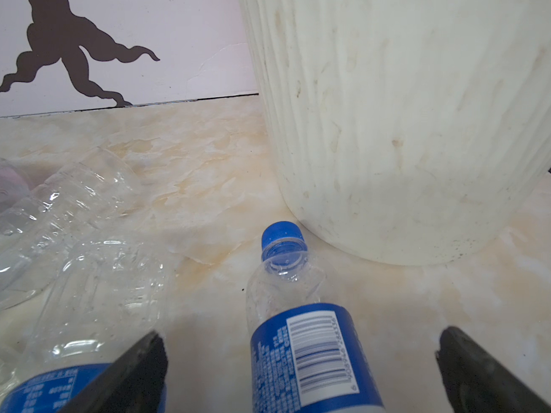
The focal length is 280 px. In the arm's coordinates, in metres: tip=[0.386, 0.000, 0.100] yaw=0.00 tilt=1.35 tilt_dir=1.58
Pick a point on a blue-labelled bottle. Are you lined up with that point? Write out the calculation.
Blue-labelled bottle: pixel (315, 363)
Where the gripper would land if lowered vertically: (309, 387)
Gap right in the image ~ 0.003 m
Gap up in the image ~ 0.008 m
Image right, in the arm's axes = (cos(yaw), sin(yaw)) = (cos(0.00), sin(0.00)) = (1.000, 0.000)
Image up, in the arm's axes = (-sin(yaw), cos(yaw)) = (0.000, 1.000)
Move = gap right * image right + gap up * image up = 0.003 * (1.000, 0.000) + 0.008 * (0.000, 1.000) = (0.003, 0.008) m
Target = tip + move = (0.386, 0.000) + (0.003, 0.008) = (0.389, 0.008) m
Distance to move = sqrt(0.003**2 + 0.008**2) = 0.009 m
Lined up (within 0.02 m)? 0.009 < 0.02, so yes
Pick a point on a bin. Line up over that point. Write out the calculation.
Bin: pixel (411, 96)
Where the gripper would land if lowered vertically: (309, 387)
Gap right in the image ~ 0.050 m
Gap up in the image ~ 0.078 m
Image right, in the arm's axes = (cos(yaw), sin(yaw)) = (cos(0.00), sin(0.00)) = (1.000, 0.000)
Image up, in the arm's axes = (-sin(yaw), cos(yaw)) = (0.000, 1.000)
Move = gap right * image right + gap up * image up = 0.050 * (1.000, 0.000) + 0.078 * (0.000, 1.000) = (0.050, 0.078) m
Target = tip + move = (0.386, 0.000) + (0.050, 0.078) = (0.436, 0.078) m
Distance to move = sqrt(0.050**2 + 0.078**2) = 0.093 m
Lined up already (within 0.02 m)? 0.093 >= 0.02, so no
